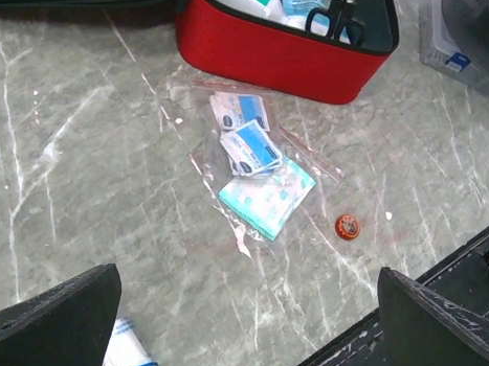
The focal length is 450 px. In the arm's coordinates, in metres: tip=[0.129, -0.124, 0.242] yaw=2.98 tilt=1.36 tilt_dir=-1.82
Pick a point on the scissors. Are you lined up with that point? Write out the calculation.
Scissors: pixel (342, 5)
Going straight down, the gripper lands at: (147, 364)
Error right in the picture ≈ 0.135 m
Error up in the picture ≈ 0.343 m
Picture right, in the arm's axes = (cos(yaw), sin(yaw)) = (cos(2.98), sin(2.98)) = (-0.987, 0.161)
Picture up, in the arm's axes = (-sin(yaw), cos(yaw)) = (-0.161, -0.987)
Move = error right · picture right + error up · picture up = 0.135 · (-0.987, 0.161) + 0.343 · (-0.161, -0.987) = (-0.188, -0.317) m
Target = tip + move = (0.129, -0.124) + (-0.188, -0.317) = (-0.059, -0.441) m
Length of the move = √((-0.188)² + (-0.317)²) = 0.369 m
Lined up (within 0.02 m)? 0.369 ≥ 0.02, so no
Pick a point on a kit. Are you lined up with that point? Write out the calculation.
Kit: pixel (246, 48)
Going straight down, the gripper lands at: (147, 364)
Error right in the picture ≈ 0.053 m
Error up in the picture ≈ 0.299 m
Picture right, in the arm's axes = (cos(yaw), sin(yaw)) = (cos(2.98), sin(2.98)) = (-0.987, 0.161)
Picture up, in the arm's axes = (-sin(yaw), cos(yaw)) = (-0.161, -0.987)
Move = error right · picture right + error up · picture up = 0.053 · (-0.987, 0.161) + 0.299 · (-0.161, -0.987) = (-0.100, -0.287) m
Target = tip + move = (0.129, -0.124) + (-0.100, -0.287) = (0.029, -0.411) m
Length of the move = √((-0.100)² + (-0.287)²) = 0.304 m
Lined up (within 0.02 m)? 0.304 ≥ 0.02, so no
